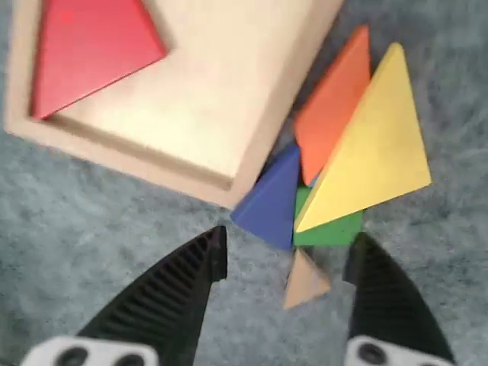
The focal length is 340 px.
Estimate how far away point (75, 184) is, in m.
0.18
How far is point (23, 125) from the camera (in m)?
0.16
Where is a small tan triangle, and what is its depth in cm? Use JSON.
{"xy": [305, 278], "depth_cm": 19.9}
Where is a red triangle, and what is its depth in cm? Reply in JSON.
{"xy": [92, 46], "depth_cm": 14.4}
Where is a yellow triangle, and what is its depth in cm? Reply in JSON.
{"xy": [374, 152], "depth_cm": 15.6}
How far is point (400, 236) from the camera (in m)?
0.20
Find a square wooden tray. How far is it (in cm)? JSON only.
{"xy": [191, 107], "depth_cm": 16.2}
